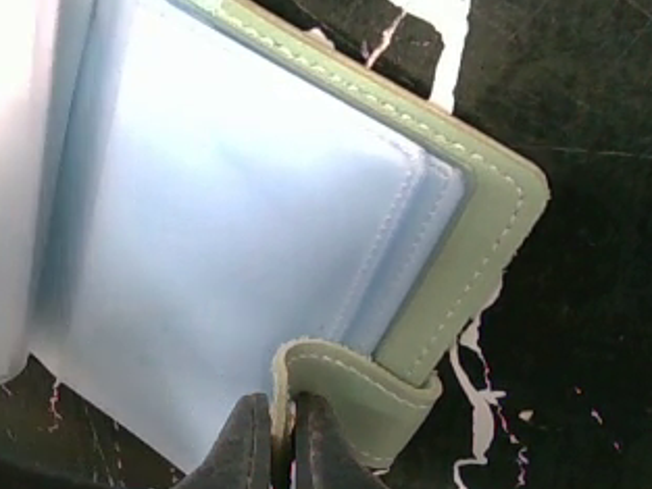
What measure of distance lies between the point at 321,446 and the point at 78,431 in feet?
0.357

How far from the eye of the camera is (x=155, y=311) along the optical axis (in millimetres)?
158

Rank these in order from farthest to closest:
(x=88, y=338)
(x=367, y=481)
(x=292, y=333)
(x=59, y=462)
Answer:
(x=59, y=462) > (x=88, y=338) > (x=292, y=333) > (x=367, y=481)

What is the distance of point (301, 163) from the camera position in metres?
0.130

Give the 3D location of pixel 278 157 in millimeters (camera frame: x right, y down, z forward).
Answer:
(-8, -14, 131)

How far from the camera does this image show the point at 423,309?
0.447 ft

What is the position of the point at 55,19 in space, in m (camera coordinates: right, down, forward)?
(-0.043, -0.036, 0.132)

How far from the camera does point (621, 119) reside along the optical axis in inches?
4.57

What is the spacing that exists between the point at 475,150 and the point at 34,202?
0.267 feet

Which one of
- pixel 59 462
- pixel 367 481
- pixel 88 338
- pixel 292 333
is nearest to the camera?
pixel 367 481

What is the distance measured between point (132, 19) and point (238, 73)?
2.1 centimetres

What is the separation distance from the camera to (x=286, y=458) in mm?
114

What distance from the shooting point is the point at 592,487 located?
141mm

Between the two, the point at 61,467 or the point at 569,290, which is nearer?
the point at 569,290

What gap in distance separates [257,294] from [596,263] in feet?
0.187

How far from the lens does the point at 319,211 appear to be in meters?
0.132

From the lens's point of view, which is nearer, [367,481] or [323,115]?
[367,481]

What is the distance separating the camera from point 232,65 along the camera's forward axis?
0.129 metres

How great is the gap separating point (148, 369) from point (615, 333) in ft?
0.297

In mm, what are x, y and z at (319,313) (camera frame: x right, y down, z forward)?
(-1, 12, 140)

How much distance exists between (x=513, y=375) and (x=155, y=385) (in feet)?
0.240

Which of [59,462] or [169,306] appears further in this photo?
[59,462]

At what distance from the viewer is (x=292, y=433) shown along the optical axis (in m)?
0.122
